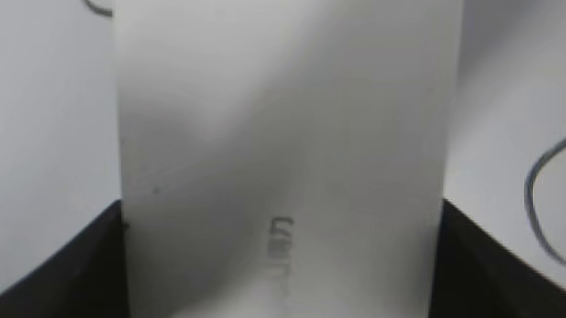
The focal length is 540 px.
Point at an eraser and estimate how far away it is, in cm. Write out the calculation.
Position in the image: (285, 130)
Edges: (120, 154), (445, 154)
Apparent size = 445 − 120 = 325 px
Physical size ≈ 6.3 cm
Depth = focal length × physical size ÷ apparent size = 540 × 6.3 ÷ 325 = 10.5 cm
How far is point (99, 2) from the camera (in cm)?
20.1
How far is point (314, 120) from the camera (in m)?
0.104
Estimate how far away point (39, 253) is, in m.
0.235
